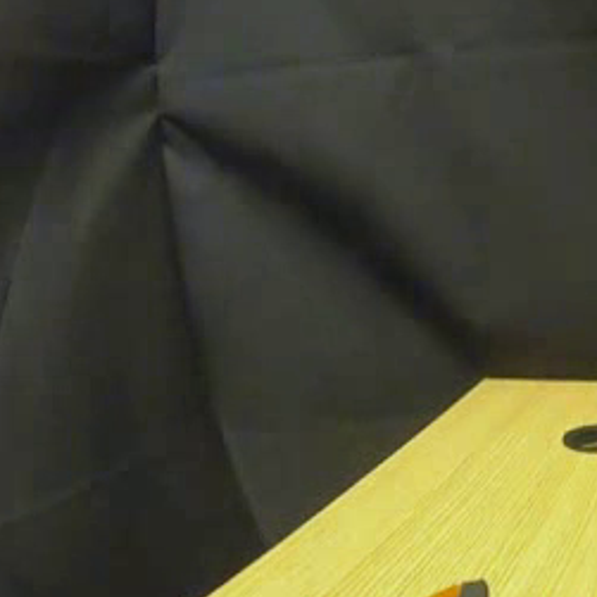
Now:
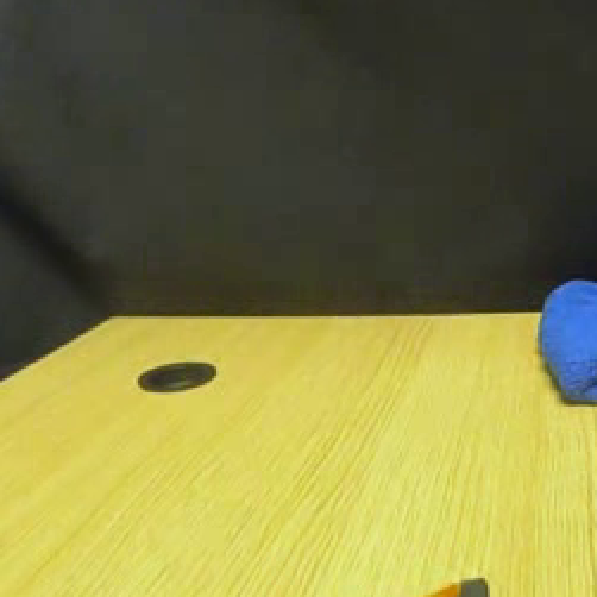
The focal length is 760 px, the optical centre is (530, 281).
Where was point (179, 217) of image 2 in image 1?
[579, 287]
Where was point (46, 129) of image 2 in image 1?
[441, 197]
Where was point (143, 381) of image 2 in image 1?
[567, 441]
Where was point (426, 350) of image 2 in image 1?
out of view
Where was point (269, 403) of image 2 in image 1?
out of view
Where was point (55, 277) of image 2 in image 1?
[434, 341]
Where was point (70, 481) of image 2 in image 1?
[556, 541]
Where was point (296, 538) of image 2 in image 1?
out of view
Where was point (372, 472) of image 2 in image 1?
out of view
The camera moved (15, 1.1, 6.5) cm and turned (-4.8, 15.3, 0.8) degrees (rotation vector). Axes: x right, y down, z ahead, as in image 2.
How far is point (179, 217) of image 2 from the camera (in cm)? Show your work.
Same point in image 1: (579, 287)
Lens distortion: too large to triangulate
Depth by eye: about 55.8 cm
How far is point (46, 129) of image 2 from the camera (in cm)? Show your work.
Same point in image 1: (441, 197)
Lens distortion: too large to triangulate
Depth by eye: about 51.0 cm
